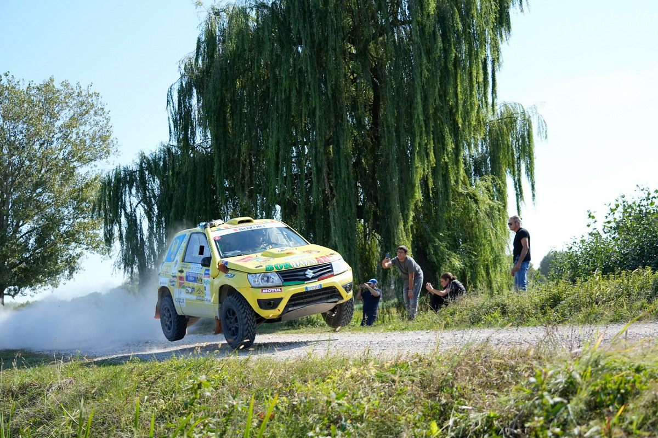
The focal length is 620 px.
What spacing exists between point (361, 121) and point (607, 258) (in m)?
7.61

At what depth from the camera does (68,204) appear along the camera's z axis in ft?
124

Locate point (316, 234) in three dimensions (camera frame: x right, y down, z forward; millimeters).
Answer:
(-350, 443, 17688)

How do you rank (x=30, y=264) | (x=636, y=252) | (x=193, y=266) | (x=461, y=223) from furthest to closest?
(x=30, y=264) → (x=461, y=223) → (x=636, y=252) → (x=193, y=266)

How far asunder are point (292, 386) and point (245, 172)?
1287 cm

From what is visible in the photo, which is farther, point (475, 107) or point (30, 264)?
point (30, 264)

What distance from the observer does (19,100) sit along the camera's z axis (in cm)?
3666

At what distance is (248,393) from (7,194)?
1346 inches

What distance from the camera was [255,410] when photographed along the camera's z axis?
6.50 meters

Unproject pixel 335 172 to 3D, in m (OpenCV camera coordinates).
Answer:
(0.19, -1.28, 17.23)

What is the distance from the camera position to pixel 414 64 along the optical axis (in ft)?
55.6

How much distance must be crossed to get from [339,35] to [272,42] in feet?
6.37

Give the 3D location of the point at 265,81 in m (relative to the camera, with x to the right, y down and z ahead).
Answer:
(-1.89, -4.11, 18.61)

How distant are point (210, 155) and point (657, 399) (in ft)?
57.2

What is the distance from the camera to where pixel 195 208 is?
20047 mm

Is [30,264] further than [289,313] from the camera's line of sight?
Yes

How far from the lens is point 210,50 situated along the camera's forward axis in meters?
19.2

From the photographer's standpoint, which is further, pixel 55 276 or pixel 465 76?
pixel 55 276

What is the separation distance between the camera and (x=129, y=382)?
8.11m

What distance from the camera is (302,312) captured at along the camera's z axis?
1030 cm

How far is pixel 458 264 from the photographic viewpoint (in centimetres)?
1792

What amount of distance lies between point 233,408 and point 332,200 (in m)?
11.3

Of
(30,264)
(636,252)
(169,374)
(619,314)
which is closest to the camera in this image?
(169,374)
